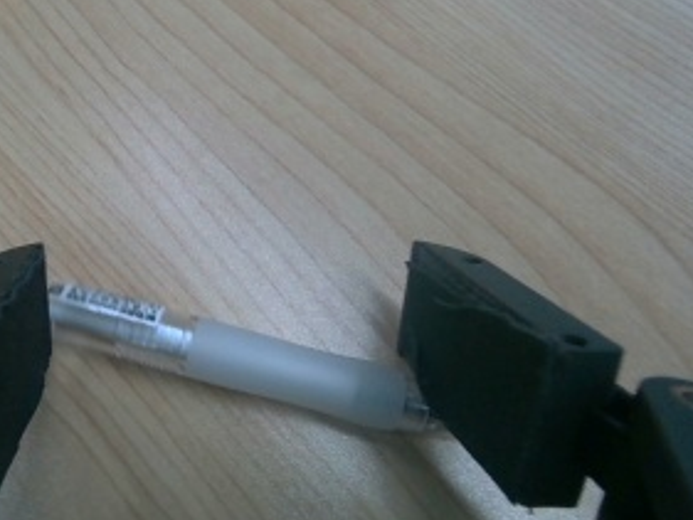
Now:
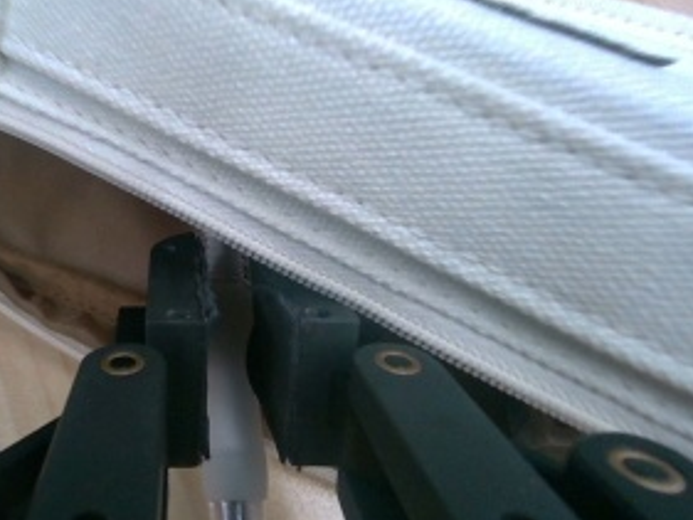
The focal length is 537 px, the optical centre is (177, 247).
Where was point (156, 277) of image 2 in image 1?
on the gripper
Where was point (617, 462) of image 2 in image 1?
on the gripper
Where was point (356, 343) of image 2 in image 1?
on the gripper
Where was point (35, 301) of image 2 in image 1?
out of view
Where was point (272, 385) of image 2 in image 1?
on the gripper
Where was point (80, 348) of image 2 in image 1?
out of view
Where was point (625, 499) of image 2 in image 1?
on the gripper
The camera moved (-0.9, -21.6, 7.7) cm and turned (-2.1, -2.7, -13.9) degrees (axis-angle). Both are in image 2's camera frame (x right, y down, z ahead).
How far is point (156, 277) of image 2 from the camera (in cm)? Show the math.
In image 1: it moves with the camera, so can't triangulate
Estimated depth ≈ 8.8 cm
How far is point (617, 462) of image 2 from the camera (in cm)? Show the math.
In image 1: it moves with the camera, so can't triangulate
Estimated depth ≈ 5.3 cm
